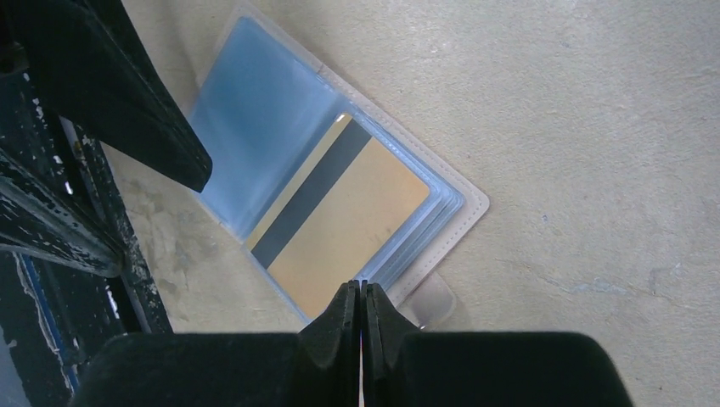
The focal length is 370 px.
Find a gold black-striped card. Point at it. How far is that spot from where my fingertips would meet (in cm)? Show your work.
Where the fingertips would meet: at (360, 298), depth ~ 14.6 cm
Gold black-striped card: at (353, 192), depth ~ 16.5 cm
Ahead = object depth - fingertip depth = 16.5 - 14.6 = 1.9 cm
Right of the fingertips ~ -0.3 cm
Down from the fingertips ~ -4.2 cm
Total distance = sqrt(ahead**2 + right**2 + down**2) = sqrt(1.9**2 + (-0.3)**2 + (-4.2)**2) = 4.6 cm
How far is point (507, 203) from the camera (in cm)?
16.3
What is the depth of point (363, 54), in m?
0.174
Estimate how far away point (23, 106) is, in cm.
24.3
